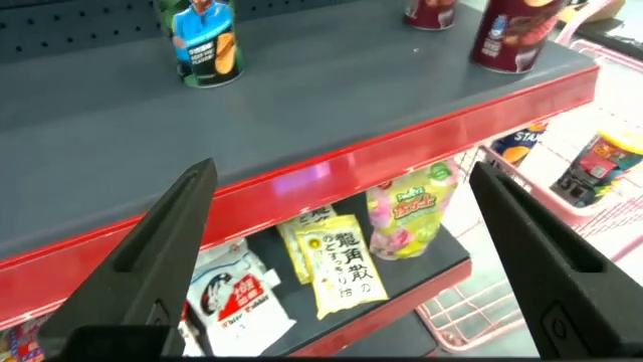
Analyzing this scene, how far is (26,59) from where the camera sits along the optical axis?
0.374 metres

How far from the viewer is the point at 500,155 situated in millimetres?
616

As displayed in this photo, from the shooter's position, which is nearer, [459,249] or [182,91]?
[182,91]

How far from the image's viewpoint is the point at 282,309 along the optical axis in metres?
0.572

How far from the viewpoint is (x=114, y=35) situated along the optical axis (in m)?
0.397

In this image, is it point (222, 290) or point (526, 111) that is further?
point (222, 290)

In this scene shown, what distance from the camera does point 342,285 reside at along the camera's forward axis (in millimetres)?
595

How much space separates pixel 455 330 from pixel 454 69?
0.900 meters

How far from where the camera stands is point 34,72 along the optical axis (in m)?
0.358

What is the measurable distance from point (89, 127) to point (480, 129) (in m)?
0.352

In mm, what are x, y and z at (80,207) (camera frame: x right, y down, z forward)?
(-157, 13, 213)

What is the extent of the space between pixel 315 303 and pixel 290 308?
4.6 centimetres

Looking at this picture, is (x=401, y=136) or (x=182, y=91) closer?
(x=401, y=136)

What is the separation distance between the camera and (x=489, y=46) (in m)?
0.339

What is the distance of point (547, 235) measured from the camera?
0.097 meters

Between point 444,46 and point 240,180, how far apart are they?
29.9 cm

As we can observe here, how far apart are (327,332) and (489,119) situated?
43.1 centimetres

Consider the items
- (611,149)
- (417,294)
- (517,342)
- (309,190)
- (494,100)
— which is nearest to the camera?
(309,190)

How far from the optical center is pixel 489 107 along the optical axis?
30.5 cm

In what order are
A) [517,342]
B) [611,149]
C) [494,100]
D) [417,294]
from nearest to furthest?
[494,100], [611,149], [417,294], [517,342]

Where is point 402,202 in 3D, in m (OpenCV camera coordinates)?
(0.144, 0.027, 0.578)

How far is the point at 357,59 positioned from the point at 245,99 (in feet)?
0.449

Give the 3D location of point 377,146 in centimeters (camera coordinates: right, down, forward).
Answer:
(4.6, -3.3, 26.6)
